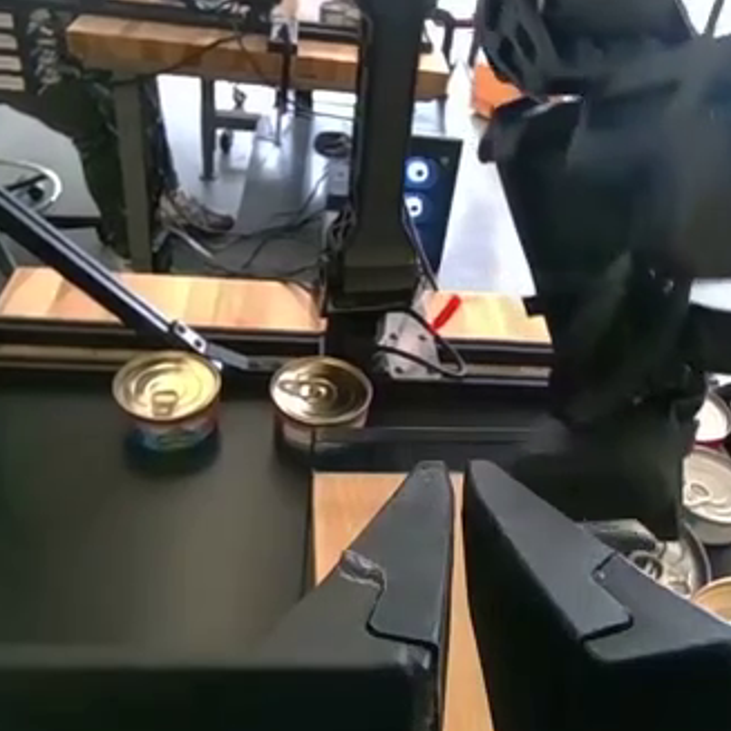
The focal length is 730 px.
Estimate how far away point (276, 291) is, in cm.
80.1
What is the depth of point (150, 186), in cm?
173.5
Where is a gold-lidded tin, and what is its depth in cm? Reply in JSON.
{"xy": [168, 381], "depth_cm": 62.1}
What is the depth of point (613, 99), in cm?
26.1
